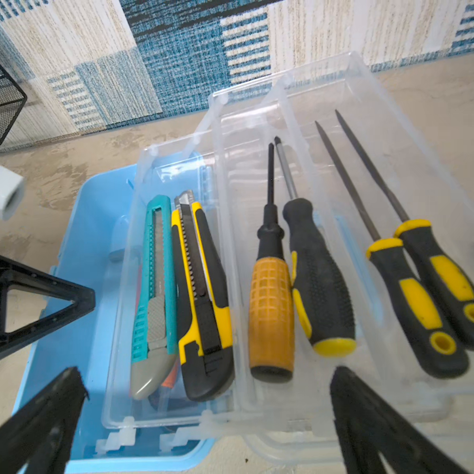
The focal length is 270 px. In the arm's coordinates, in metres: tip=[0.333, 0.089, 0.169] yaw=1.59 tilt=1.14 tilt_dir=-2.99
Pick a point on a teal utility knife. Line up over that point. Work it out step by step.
Teal utility knife: pixel (155, 279)
Going straight down, the gripper lands at: (258, 423)
Error right in the image ~ -0.057 m
Error up in the image ~ 0.083 m
Image right, in the arm's axes = (cos(yaw), sin(yaw)) = (cos(1.59), sin(1.59)) = (-0.019, 1.000)
Image up, in the arm's axes = (-sin(yaw), cos(yaw)) = (-1.000, -0.019)
Move = error right * image right + error up * image up = -0.057 * (-0.019, 1.000) + 0.083 * (-1.000, -0.019) = (-0.082, -0.059) m
Target = tip + move = (0.333, 0.089) + (-0.082, -0.059) = (0.251, 0.030) m
Distance to move = sqrt((-0.082)**2 + (-0.059)**2) = 0.101 m
Lined up before moving (within 0.02 m)? 0.101 >= 0.02, so no
